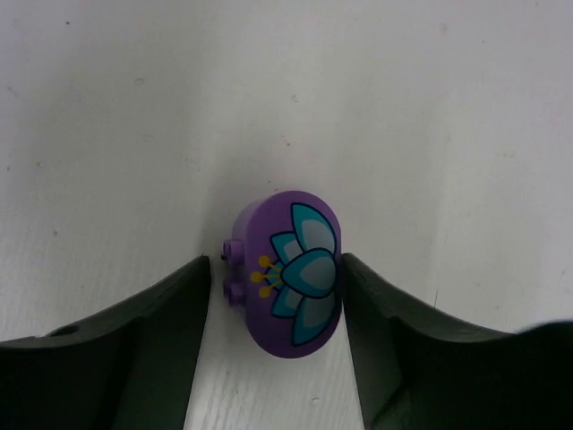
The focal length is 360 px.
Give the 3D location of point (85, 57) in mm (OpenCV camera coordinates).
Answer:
(-82, -64, 141)

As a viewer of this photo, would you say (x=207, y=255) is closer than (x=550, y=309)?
Yes

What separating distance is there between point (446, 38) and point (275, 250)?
0.535ft

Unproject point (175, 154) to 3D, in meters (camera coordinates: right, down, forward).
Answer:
(-0.048, -0.027, 0.151)

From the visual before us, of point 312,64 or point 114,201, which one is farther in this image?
point 312,64

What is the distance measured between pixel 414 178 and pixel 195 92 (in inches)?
4.66

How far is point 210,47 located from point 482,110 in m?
0.157

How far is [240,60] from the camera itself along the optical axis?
0.527 feet

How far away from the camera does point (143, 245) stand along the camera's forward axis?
14.7cm

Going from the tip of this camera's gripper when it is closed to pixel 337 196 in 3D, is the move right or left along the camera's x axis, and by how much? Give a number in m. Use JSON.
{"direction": "right", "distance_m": 0.030}

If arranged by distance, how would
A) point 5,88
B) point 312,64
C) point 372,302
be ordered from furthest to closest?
point 312,64 > point 5,88 > point 372,302

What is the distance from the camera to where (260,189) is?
0.162 meters

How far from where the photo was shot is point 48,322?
0.444 ft

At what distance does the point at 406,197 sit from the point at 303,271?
85 millimetres

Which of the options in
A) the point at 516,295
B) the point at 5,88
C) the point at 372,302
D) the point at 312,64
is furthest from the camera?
the point at 516,295

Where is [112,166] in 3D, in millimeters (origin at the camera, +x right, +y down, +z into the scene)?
(-72, -21, 143)

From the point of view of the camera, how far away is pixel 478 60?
0.674 ft

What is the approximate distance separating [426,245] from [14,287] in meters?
0.188

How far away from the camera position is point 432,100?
0.638ft

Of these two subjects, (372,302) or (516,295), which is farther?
(516,295)

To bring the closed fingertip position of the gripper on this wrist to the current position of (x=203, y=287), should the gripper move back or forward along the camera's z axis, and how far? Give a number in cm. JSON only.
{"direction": "back", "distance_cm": 1.9}

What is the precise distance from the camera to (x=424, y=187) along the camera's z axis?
19.1 centimetres

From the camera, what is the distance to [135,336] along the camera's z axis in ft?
0.242

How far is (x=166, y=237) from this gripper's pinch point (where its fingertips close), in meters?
0.047

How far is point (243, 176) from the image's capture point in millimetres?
160

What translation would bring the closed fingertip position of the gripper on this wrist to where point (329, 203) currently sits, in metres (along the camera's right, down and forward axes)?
(0.025, -0.026, 0.024)

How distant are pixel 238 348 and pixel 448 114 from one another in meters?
0.167
